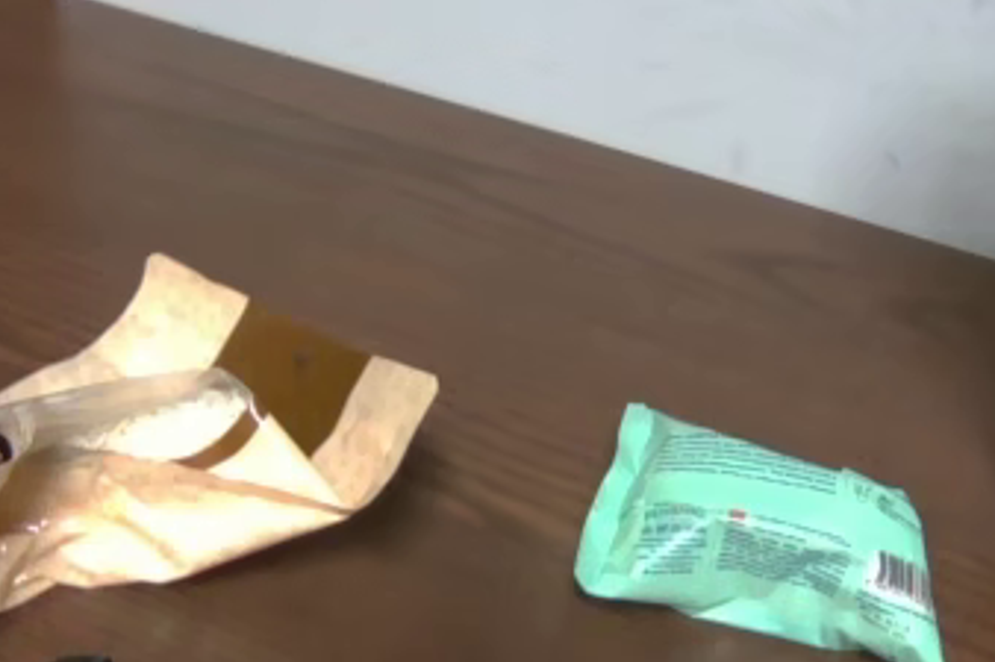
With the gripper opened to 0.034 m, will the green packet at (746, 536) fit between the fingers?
No
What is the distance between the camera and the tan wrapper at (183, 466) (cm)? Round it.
~27 cm
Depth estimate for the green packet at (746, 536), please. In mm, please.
~305 mm
